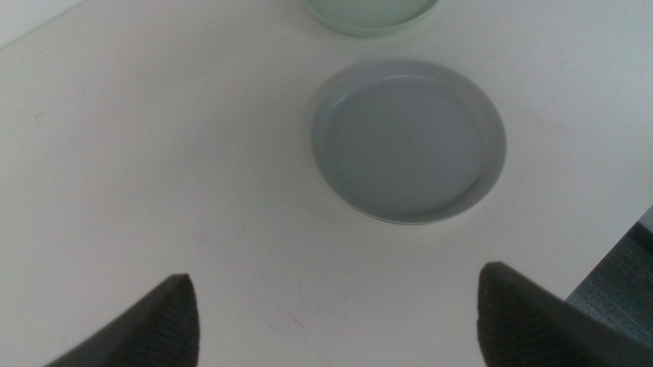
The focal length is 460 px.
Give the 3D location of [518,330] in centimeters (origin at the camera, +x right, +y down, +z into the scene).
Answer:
(3.9, 3.0, 9.6)

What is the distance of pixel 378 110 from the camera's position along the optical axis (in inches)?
18.53

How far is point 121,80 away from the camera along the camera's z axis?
0.513 metres

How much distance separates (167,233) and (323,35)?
277 mm

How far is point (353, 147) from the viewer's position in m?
0.450

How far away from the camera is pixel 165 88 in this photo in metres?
0.504

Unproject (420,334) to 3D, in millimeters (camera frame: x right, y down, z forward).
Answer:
(72, 121, 375)

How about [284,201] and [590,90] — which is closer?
[284,201]

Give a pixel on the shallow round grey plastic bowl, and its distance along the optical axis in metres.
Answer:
(408, 138), 0.452 metres

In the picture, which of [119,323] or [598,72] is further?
[598,72]

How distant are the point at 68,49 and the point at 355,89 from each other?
1.113 feet

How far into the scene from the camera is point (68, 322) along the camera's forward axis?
0.397 meters

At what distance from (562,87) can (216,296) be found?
396mm

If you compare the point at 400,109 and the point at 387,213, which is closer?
the point at 387,213

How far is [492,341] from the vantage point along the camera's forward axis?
0.359ft

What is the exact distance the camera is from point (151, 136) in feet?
1.565

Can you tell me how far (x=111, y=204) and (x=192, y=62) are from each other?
181mm

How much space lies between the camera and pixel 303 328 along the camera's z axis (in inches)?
15.05
